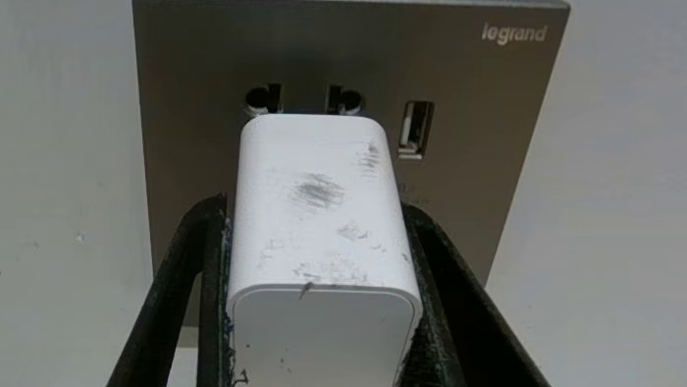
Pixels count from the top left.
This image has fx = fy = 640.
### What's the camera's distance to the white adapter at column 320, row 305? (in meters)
0.094 meters

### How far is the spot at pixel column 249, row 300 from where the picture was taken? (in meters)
0.092 meters

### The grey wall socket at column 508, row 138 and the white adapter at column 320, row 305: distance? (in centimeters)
6.9 centimeters

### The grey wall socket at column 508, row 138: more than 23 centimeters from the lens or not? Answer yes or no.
no

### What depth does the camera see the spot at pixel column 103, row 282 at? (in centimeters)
16.0 centimeters

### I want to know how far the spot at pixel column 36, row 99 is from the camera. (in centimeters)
13.6 centimeters

